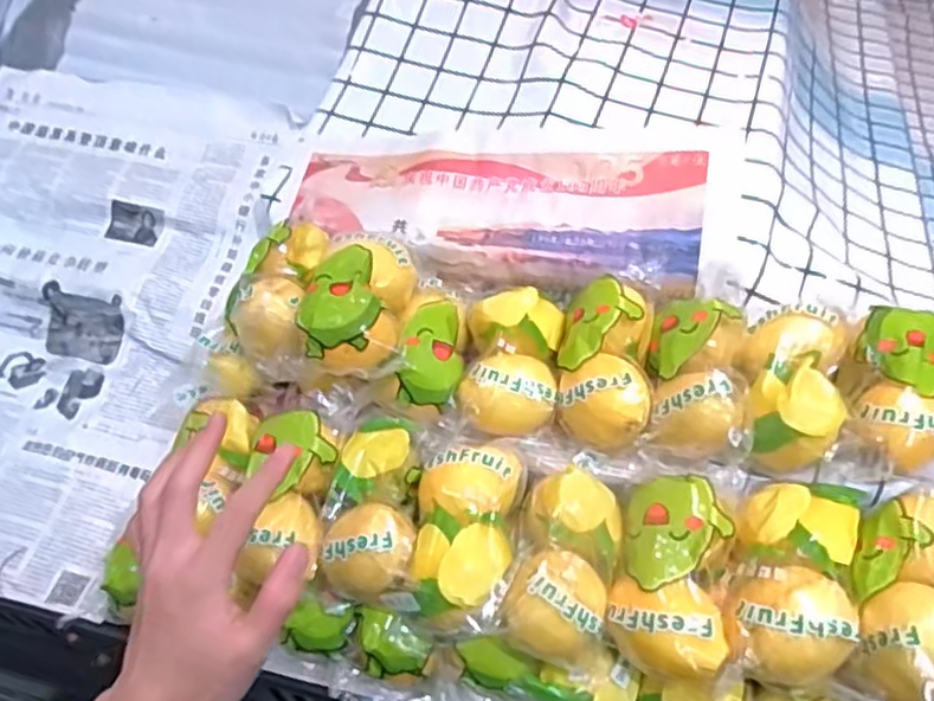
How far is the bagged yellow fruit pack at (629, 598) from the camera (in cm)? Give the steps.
Edge pixels: (501, 617), (723, 617)
True size ~ 14.4 cm
Size in pixels = 723 - 501 = 222 px
Focal length ~ 750 px
Distance = focal length * true size / size in pixels = 750 * 14.4 / 222 = 48.6 cm
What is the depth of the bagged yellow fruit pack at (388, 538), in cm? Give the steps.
Edge pixels: (327, 500), (513, 548)
True size ~ 13.2 cm
Size in pixels = sqrt((513 - 327)**2 + (548 - 500)**2) = 192 px
Distance = focal length * true size / size in pixels = 750 * 13.2 / 192 = 51.6 cm
